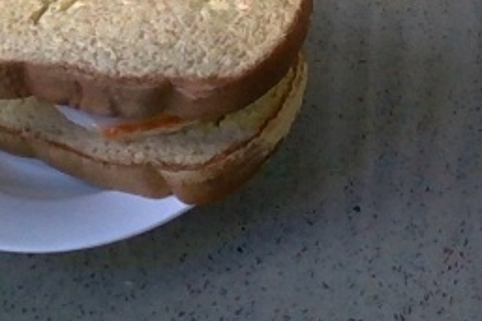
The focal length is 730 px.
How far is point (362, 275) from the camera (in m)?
0.320
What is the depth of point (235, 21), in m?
0.300
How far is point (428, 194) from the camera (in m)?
0.347
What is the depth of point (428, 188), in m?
0.348
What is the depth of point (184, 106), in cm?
28.9
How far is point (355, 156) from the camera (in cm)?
35.8
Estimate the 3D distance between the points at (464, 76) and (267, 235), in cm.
14.1
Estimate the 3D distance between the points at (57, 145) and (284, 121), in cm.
10.2
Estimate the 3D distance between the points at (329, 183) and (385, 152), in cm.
3.3
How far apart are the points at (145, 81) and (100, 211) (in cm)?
7.2
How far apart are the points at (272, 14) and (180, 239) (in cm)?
11.2
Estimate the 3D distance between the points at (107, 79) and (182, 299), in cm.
10.4
